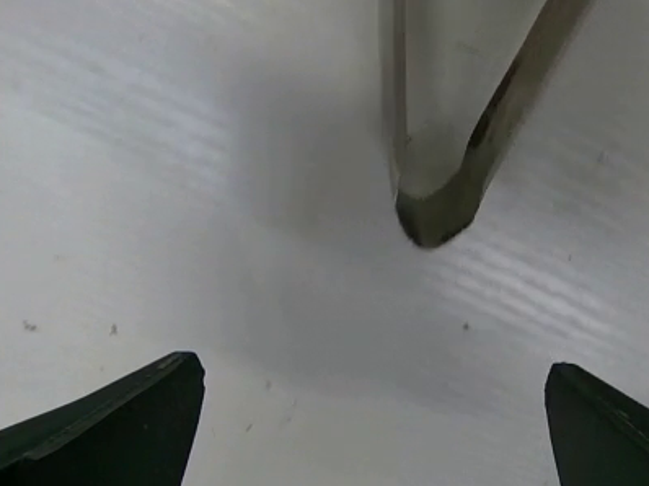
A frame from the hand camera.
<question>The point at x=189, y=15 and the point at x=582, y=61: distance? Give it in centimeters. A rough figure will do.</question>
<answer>9</answer>
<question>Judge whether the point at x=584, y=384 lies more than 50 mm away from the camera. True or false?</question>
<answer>true</answer>
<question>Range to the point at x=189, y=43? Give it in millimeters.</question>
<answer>158</answer>
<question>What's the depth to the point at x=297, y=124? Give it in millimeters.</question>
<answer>166</answer>
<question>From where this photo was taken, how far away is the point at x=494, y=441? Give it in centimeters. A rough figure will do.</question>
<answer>22</answer>
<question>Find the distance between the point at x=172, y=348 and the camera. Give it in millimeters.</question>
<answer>207</answer>
